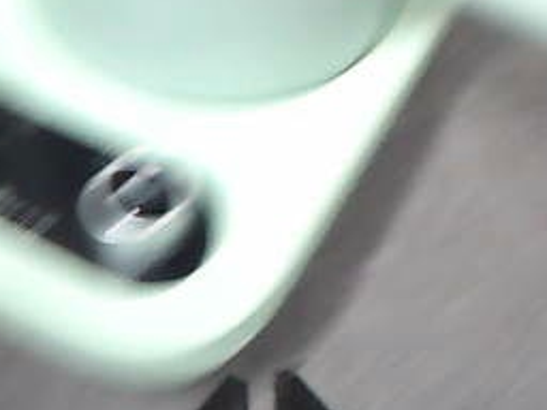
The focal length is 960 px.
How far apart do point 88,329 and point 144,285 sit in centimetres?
2.2

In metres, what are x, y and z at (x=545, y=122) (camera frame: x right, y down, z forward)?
(0.122, -0.037, 0.435)

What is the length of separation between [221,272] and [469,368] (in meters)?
0.108

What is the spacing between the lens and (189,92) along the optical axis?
35.0 centimetres

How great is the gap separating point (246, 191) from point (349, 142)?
44 mm

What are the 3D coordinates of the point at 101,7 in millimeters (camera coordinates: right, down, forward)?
(-59, -68, 329)

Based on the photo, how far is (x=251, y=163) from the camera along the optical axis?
34.2 cm

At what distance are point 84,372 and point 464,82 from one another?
0.718ft

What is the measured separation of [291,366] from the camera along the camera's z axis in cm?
35.8

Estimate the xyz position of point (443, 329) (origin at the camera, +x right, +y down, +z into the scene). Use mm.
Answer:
(65, 48, 370)

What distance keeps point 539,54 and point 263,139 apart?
0.178m

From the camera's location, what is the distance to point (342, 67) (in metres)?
0.369

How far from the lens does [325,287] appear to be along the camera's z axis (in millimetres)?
379

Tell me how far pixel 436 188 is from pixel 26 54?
177 mm

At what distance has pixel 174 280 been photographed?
1.019 feet

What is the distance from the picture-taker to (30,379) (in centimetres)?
34.9

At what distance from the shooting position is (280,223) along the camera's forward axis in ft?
1.076

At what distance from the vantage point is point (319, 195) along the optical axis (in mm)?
336

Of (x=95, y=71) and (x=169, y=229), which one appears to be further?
(x=95, y=71)
